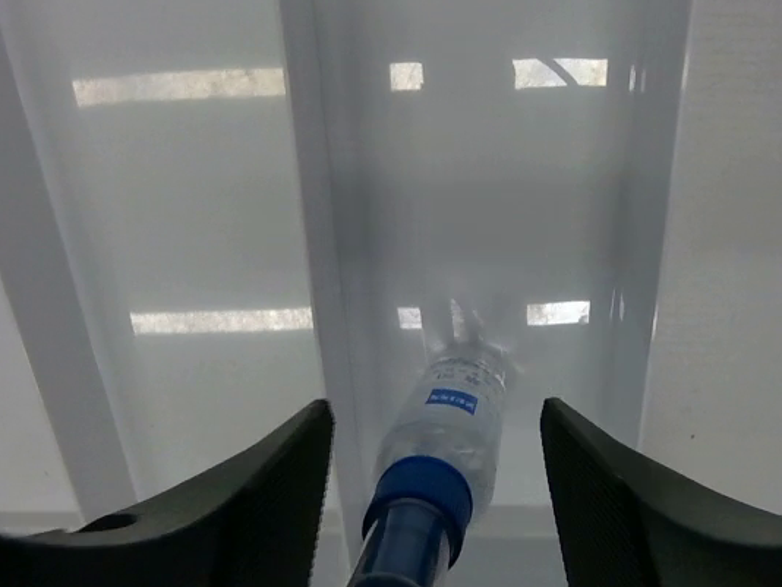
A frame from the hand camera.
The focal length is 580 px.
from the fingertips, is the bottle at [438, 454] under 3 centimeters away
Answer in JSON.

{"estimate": true}

